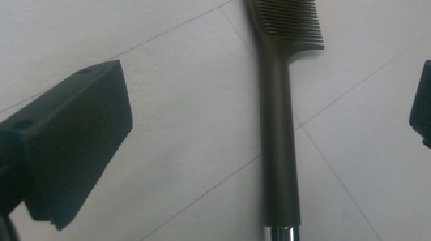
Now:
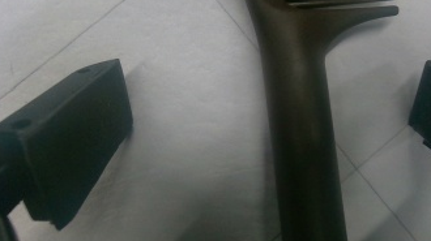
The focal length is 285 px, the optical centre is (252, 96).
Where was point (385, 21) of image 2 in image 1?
[318, 52]
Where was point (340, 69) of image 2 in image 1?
[295, 73]
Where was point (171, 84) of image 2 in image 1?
[207, 67]
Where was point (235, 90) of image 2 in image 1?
[241, 75]
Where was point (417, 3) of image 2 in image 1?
[334, 48]
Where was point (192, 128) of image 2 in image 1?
[215, 91]
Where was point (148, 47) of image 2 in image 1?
[197, 47]
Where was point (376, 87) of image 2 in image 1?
[313, 85]
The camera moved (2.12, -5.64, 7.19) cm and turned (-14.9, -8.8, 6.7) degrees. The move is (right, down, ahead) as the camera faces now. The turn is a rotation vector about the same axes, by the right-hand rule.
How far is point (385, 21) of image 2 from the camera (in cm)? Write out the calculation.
Match in image 1: (318, 52)
Lens distortion: small
Corrected for the turn = (318, 52) rotated by (14.9, 8.8, -6.7) degrees = (363, -45)
Shift in y = -45 - 21 = -66 px
Pixels from centre = -45 - 96 = -141 px
Depth = (focal length * move down - pixels from centre * move ahead) / shift = (285 * (-5.64) - (-141) * 7.19) / (-66) = (-1607.4 - (-1013.79)) / (-66) = -593.61 / (-66) = 9.0 cm
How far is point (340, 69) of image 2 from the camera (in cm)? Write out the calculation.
Match in image 1: (295, 73)
Lens distortion: small
Corrected for the turn = (295, 73) rotated by (14.9, 8.8, -6.7) degrees = (338, -16)
Shift in y = -16 - 69 = -85 px
Pixels from centre = -16 - 96 = -112 px
Depth = (focal length * move down - pixels from centre * move ahead) / shift = (285 * (-5.64) - (-112) * 7.19) / (-85) = (-1607.4 - (-805.28)) / (-85) = -802.12 / (-85) = 9.4 cm
